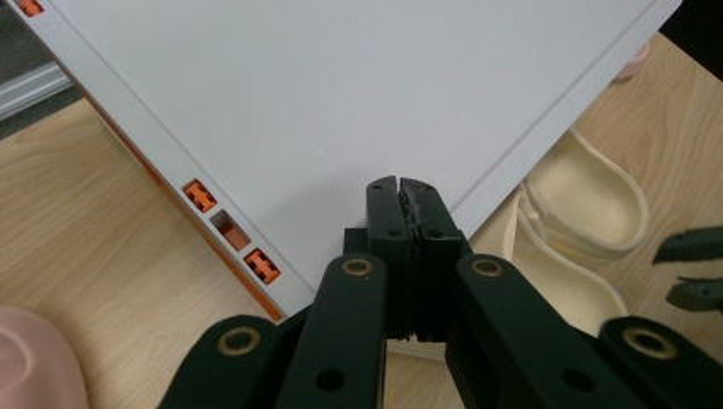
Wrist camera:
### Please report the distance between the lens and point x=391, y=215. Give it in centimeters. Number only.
8.5

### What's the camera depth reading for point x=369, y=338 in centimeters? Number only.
5.5

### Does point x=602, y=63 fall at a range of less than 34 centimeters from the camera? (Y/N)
Y

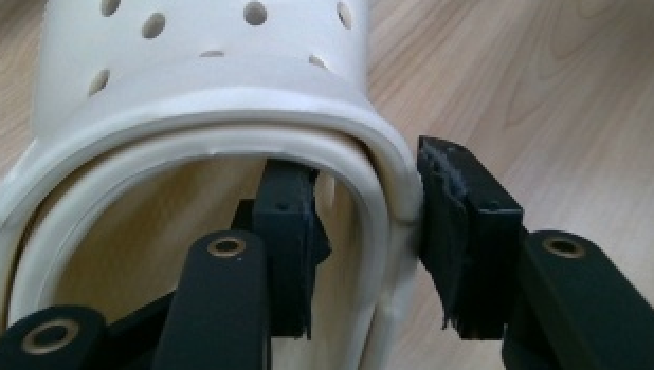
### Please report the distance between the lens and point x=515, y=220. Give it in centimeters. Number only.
7.8

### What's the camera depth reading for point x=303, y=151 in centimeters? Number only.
8.5

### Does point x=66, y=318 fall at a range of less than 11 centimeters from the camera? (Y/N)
Y

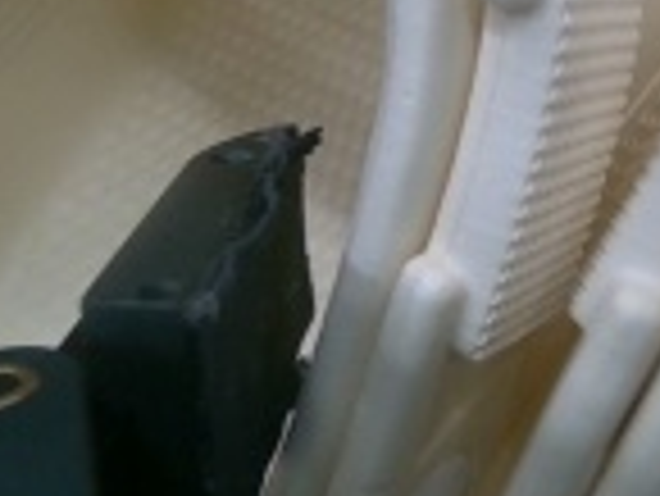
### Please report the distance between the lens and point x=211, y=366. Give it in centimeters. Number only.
7.4

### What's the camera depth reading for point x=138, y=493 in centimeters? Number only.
7.8

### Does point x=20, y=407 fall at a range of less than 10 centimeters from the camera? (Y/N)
Y

